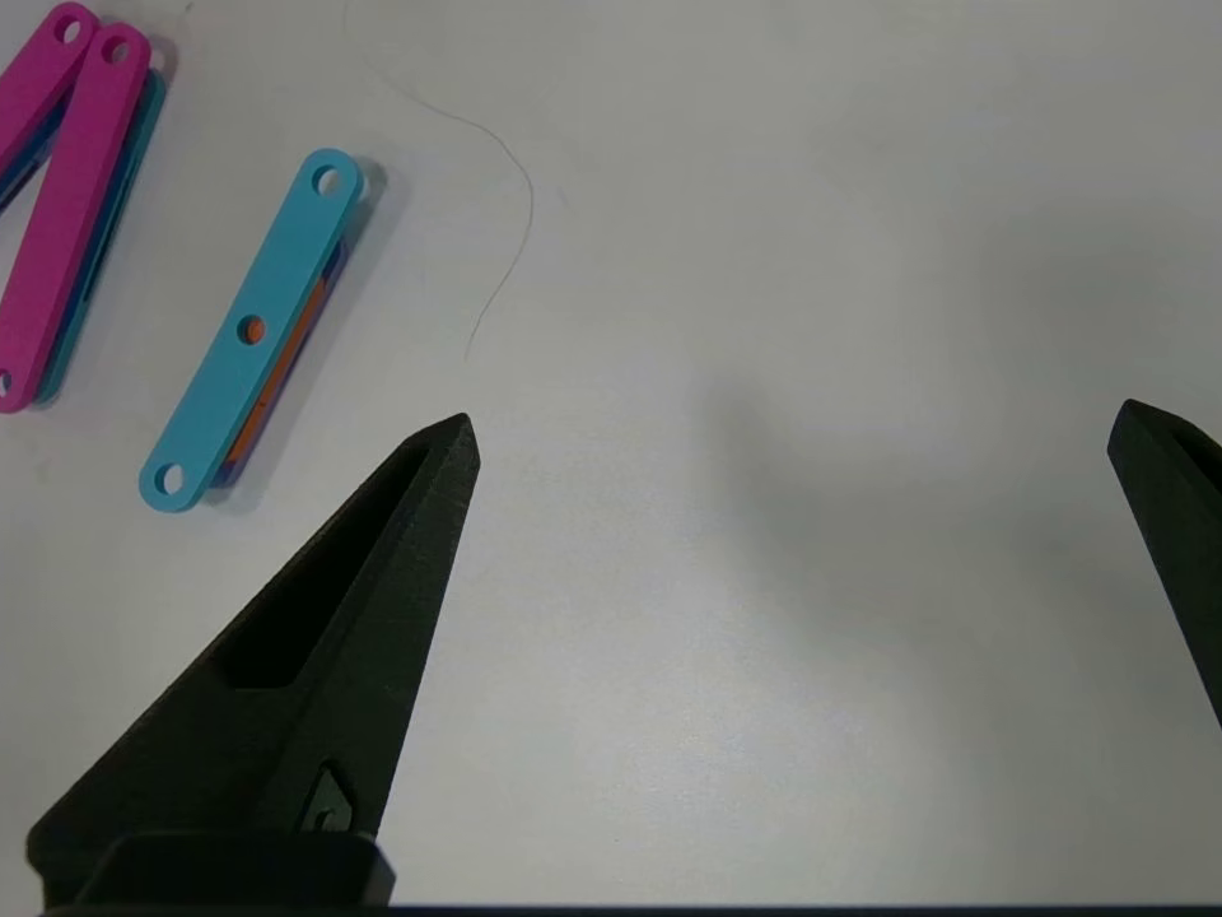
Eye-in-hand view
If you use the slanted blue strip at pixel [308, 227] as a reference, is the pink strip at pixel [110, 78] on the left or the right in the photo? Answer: left
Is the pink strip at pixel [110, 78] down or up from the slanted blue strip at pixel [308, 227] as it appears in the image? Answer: up
